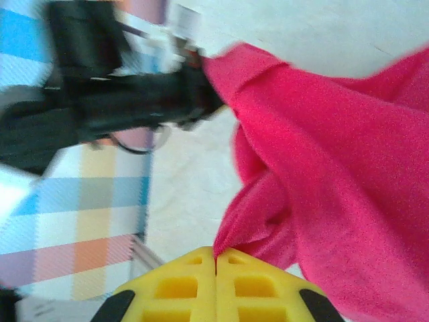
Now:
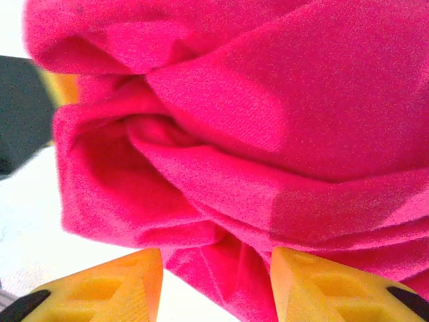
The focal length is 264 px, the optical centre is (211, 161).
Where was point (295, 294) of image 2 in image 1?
on the gripper
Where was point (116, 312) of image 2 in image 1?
on the gripper
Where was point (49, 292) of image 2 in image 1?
on the gripper
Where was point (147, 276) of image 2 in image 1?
on the gripper
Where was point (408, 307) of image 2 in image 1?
on the gripper
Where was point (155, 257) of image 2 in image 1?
on the gripper
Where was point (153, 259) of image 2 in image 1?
on the gripper
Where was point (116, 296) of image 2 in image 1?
on the gripper
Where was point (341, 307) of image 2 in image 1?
on the gripper
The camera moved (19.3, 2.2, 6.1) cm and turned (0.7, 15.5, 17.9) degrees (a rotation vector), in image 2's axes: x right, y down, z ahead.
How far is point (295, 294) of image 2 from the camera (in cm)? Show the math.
Match in image 1: it moves with the camera, so can't triangulate
Estimated depth ≈ 6.7 cm
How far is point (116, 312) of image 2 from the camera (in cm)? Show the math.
Match in image 1: it moves with the camera, so can't triangulate
Estimated depth ≈ 5.6 cm
